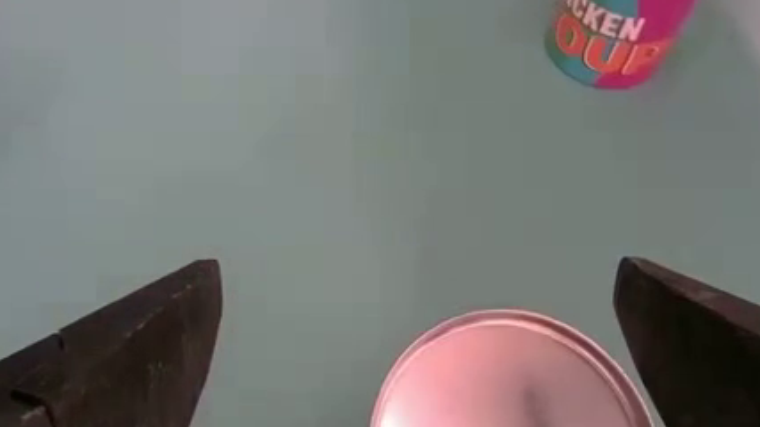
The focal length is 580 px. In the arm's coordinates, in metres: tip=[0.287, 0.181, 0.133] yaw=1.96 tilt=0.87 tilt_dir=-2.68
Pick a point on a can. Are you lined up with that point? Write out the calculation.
Can: pixel (511, 420)
Going straight down, the gripper lands at: (435, 353)
Gap right in the picture ≈ 0.018 m
Gap up in the picture ≈ -0.017 m
Picture right, in the arm's axes = (cos(yaw), sin(yaw)) = (cos(1.96), sin(1.96)) = (-0.379, 0.925)
Picture up, in the arm's axes = (-sin(yaw), cos(yaw)) = (-0.925, -0.379)
Move = gap right × picture right + gap up × picture up = 0.018 × (-0.379, 0.925) + (-0.017) × (-0.925, -0.379) = (0.009, 0.023) m
Target = tip + move = (0.287, 0.181) + (0.009, 0.023) = (0.296, 0.204) m
Length of the move = √(0.009² + 0.023²) = 0.025 m
Lined up (within 0.02 m)? 0.025 ≥ 0.02, so no
